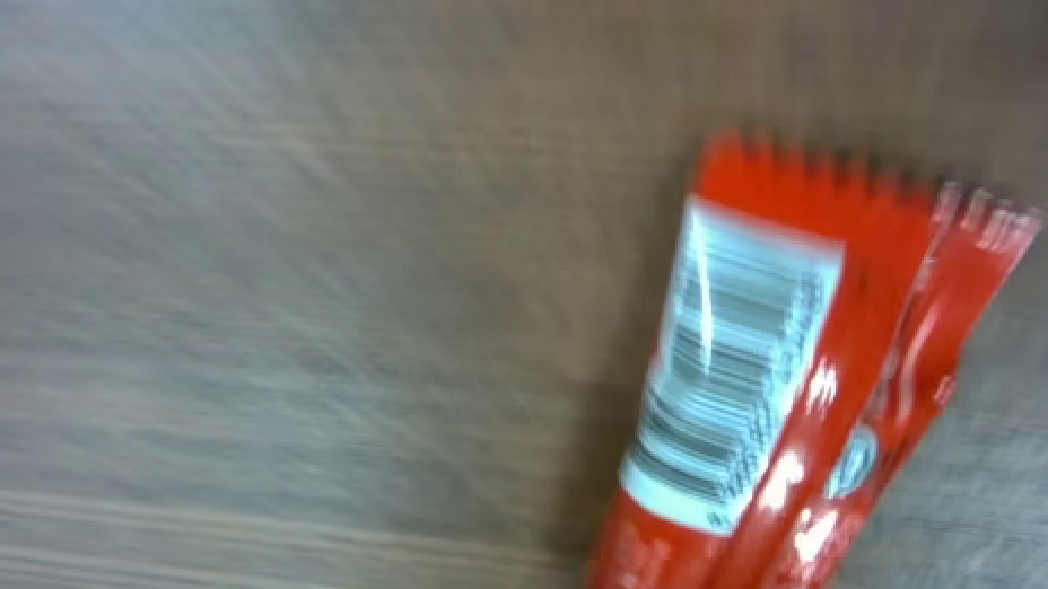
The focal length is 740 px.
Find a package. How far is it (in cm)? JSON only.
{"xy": [809, 231], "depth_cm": 7.1}
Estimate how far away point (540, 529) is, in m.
0.10
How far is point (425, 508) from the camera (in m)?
0.10
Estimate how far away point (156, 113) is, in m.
0.08
